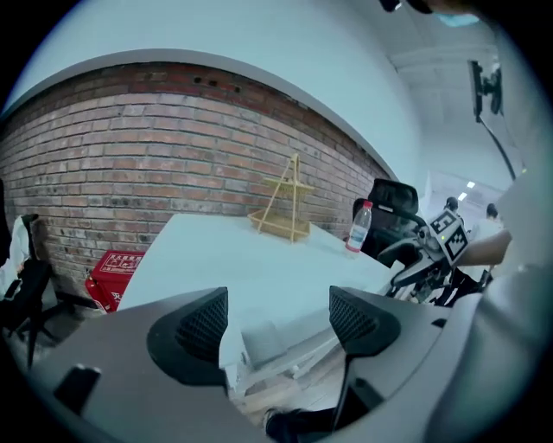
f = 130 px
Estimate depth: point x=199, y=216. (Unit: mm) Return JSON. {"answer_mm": 548}
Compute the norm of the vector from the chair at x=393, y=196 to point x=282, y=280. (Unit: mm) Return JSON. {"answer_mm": 799}
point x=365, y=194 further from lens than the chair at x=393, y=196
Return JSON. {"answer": true}
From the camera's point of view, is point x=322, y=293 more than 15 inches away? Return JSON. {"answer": false}
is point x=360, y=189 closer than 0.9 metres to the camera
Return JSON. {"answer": false}
